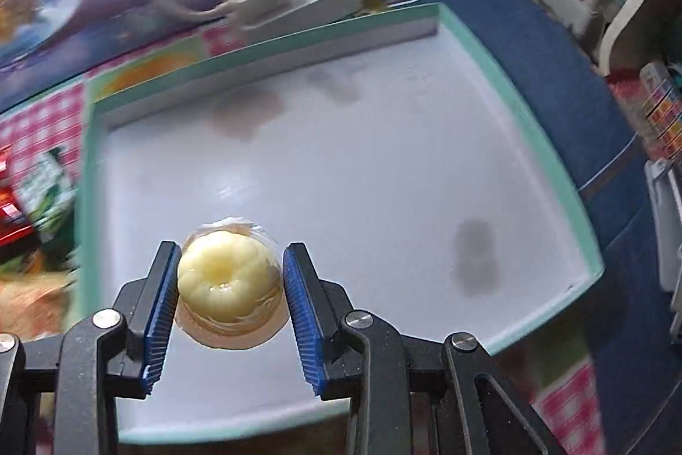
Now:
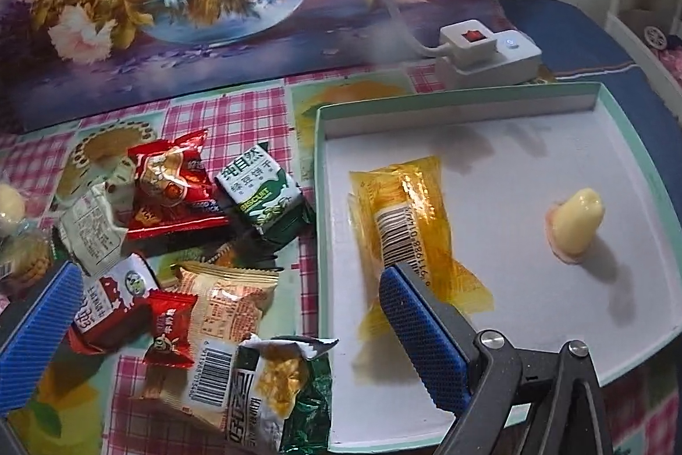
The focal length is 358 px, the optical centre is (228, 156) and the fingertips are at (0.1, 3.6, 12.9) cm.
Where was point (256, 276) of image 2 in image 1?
[49, 280]
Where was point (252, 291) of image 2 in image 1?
[42, 295]
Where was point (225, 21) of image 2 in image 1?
[21, 34]
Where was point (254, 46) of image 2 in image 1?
[52, 49]
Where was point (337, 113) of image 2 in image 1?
[112, 103]
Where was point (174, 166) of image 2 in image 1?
out of view
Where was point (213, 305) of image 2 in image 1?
[11, 312]
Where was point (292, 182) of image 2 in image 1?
[69, 185]
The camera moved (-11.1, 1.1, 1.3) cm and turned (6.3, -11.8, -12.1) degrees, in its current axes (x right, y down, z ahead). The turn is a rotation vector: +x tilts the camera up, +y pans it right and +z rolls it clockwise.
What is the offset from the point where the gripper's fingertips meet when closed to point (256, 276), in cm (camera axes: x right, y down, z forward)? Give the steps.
In image 1: (49, 280)
Lens distortion: too large to triangulate
Depth ≈ 21.0 cm
Right of the camera ≈ 1.7 cm
Down from the camera ≈ 7.3 cm
Offset = (right, down, depth) − fingertips = (1.7, 7.3, 21.0) − (0.1, 3.6, 12.9) = (1.6, 3.7, 8.1) cm
Would closing now pinch that exact spot? no
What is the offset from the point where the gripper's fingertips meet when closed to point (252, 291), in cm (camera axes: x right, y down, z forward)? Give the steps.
In image 1: (42, 295)
Lens distortion: too large to triangulate
Depth ≈ 19.7 cm
Right of the camera ≈ 1.4 cm
Down from the camera ≈ 7.8 cm
Offset = (right, down, depth) − fingertips = (1.4, 7.8, 19.7) − (0.1, 3.6, 12.9) = (1.3, 4.2, 6.8) cm
Would closing now pinch that exact spot? no
